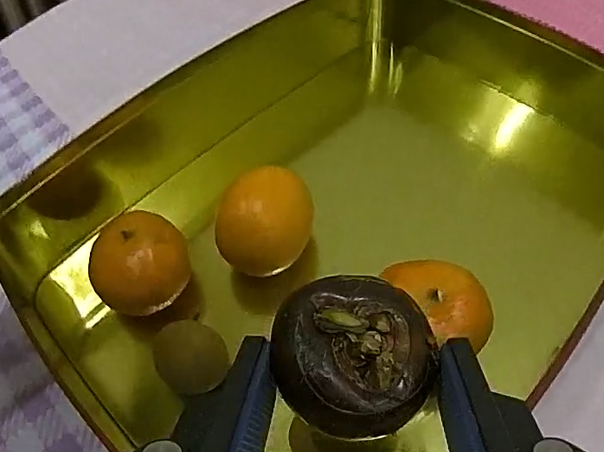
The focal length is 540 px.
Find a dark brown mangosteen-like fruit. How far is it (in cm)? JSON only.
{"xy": [354, 353], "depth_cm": 10.7}
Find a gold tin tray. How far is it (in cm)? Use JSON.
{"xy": [445, 46], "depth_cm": 27.1}
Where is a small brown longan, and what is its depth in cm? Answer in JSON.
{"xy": [189, 357], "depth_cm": 16.5}
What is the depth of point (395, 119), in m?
0.252
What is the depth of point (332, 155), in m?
0.238
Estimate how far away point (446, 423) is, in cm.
10.4
